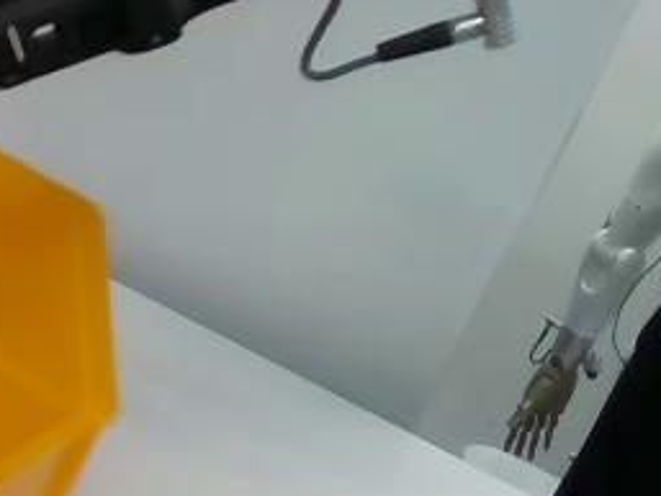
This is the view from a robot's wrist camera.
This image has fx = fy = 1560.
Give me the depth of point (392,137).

84.0 cm

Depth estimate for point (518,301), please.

269.1 cm

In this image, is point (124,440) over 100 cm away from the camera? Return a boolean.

false

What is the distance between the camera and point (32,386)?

51.4 cm

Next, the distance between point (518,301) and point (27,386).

221.7 cm

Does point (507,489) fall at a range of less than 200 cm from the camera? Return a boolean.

true

